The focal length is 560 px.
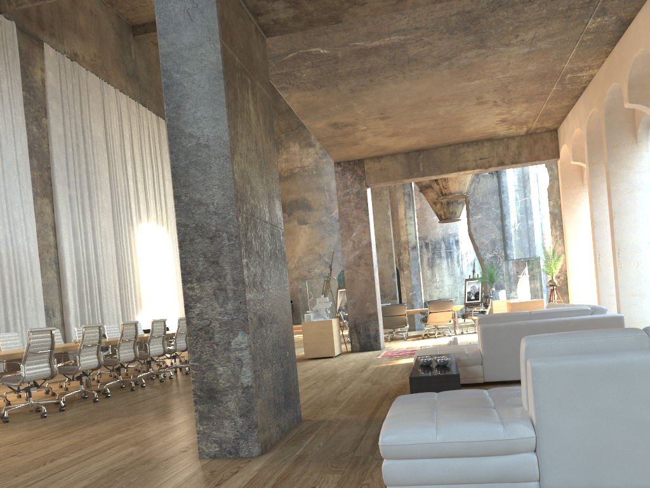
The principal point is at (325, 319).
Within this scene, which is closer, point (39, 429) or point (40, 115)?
point (39, 429)

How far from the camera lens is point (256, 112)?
429 centimetres

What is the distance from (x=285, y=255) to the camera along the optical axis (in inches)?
186

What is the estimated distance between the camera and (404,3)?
438 centimetres

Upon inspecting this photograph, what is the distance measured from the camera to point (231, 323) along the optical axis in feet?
12.2

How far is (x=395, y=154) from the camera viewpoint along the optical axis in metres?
11.0

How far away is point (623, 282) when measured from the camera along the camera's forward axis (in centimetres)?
766

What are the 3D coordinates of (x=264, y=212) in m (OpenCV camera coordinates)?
(-0.46, -0.81, 4.25)

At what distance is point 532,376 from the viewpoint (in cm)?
243

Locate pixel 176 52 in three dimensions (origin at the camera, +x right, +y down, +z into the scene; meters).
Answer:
(-0.99, -1.78, 3.71)

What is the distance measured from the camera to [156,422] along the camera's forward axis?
17.6 ft

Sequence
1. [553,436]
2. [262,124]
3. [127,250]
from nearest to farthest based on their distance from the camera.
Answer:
[553,436] → [262,124] → [127,250]

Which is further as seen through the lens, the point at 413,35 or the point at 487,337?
the point at 413,35

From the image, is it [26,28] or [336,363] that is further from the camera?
[26,28]

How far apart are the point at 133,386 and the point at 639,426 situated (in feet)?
23.4

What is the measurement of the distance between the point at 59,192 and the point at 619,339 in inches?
606

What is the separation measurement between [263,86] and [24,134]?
11.9 m

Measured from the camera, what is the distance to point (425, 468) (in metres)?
2.52

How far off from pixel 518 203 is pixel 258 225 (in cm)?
5417

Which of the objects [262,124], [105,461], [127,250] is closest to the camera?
[105,461]

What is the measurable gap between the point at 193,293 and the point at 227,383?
2.11 feet

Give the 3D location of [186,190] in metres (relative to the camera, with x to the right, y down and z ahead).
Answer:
(-0.92, -0.86, 3.74)

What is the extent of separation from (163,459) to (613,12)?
6447mm
